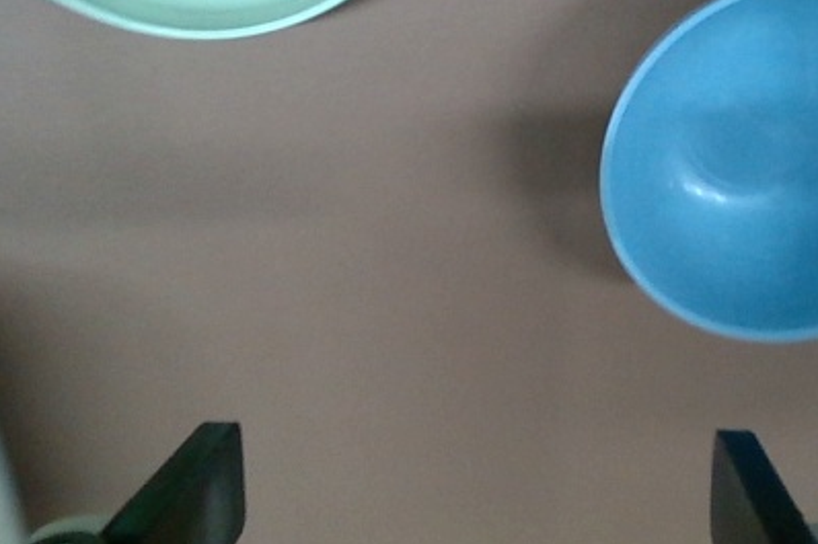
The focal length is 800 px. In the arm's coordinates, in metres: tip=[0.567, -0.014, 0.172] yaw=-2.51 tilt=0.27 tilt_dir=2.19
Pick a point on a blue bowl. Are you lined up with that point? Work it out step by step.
Blue bowl: pixel (798, 167)
Spot straight below the gripper: (503, 171)
Offset right in the picture ≈ 0.116 m
Offset up in the picture ≈ 0.007 m
Picture right, in the arm's axes = (cos(yaw), sin(yaw)) = (cos(-2.51), sin(-2.51)) = (-0.807, -0.590)
Picture up, in the arm's axes = (-sin(yaw), cos(yaw)) = (0.590, -0.807)
Move = offset right · picture right + offset up · picture up = 0.116 · (-0.807, -0.590) + 0.007 · (0.590, -0.807) = (-0.089, -0.074) m
New position = tip + move = (0.567, -0.014) + (-0.089, -0.074) = (0.478, -0.088) m
Distance to move = √((-0.089)² + (-0.074)²) = 0.116 m
Lined up (within 0.02 m)? 0.116 ≥ 0.02, so no
